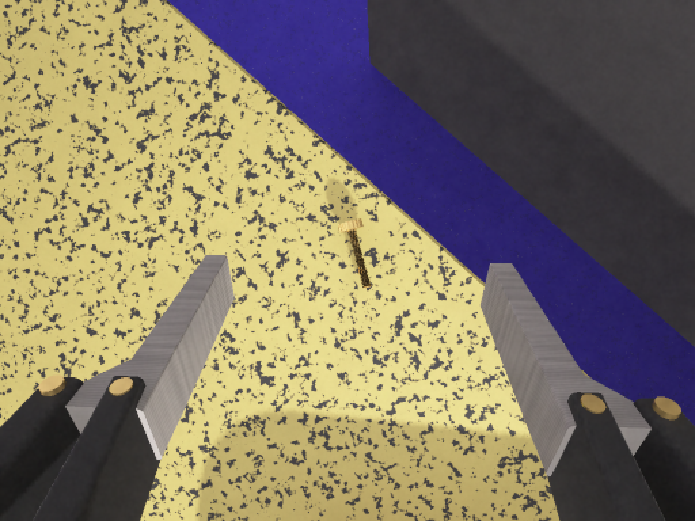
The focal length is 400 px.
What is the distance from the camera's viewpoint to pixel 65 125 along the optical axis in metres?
0.254

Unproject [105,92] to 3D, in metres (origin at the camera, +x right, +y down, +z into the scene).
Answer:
(-0.152, -0.105, 0.252)

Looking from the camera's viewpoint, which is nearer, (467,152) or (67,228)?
(67,228)

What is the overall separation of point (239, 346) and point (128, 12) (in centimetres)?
21.9

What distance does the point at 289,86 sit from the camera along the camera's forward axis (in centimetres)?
98.4

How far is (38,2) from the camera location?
25.4 centimetres

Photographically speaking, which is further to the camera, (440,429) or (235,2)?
(235,2)

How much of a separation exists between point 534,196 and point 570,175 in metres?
0.193

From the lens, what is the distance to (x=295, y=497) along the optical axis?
9.76 inches

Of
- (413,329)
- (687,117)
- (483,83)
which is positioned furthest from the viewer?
(483,83)

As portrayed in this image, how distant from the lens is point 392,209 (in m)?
0.239

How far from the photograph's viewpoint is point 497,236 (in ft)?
3.128

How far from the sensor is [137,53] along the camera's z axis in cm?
25.0

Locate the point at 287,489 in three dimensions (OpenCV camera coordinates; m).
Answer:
(-0.037, 0.141, 0.248)

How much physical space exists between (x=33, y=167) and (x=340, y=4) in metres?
0.925

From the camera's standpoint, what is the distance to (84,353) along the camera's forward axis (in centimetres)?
25.7

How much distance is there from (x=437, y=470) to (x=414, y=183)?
796 millimetres
